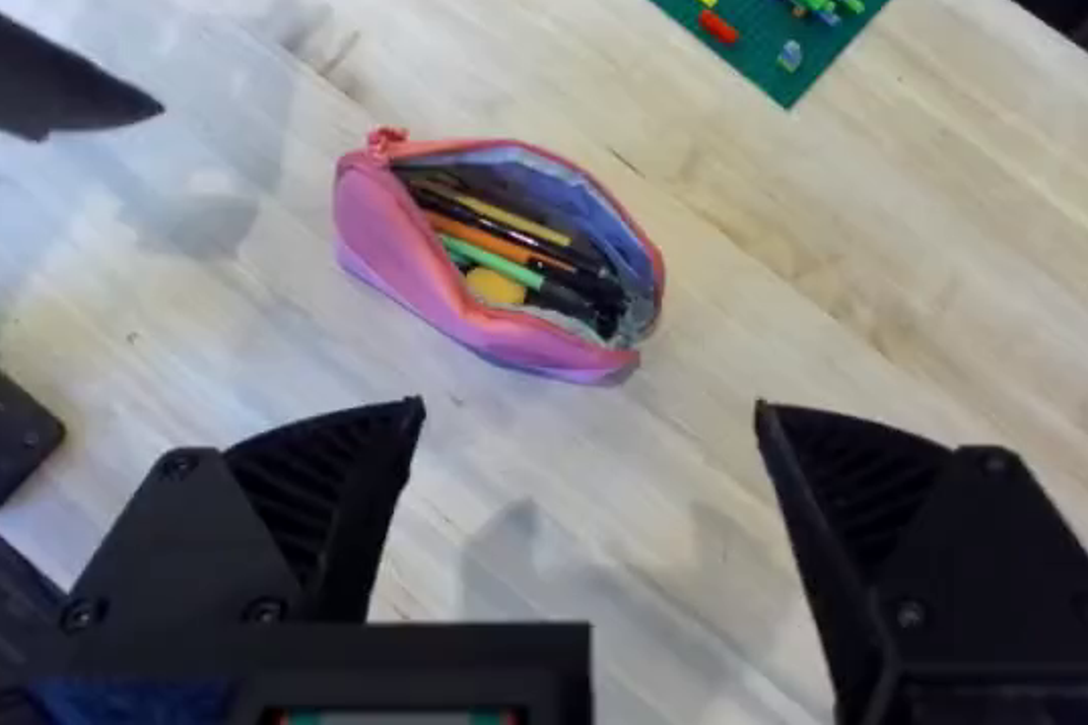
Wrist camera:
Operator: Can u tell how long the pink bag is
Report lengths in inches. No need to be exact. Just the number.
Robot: 8
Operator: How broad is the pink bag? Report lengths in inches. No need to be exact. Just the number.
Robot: 5
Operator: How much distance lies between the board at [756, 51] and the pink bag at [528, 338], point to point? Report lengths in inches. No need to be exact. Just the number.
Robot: 12
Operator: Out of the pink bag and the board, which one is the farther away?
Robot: board
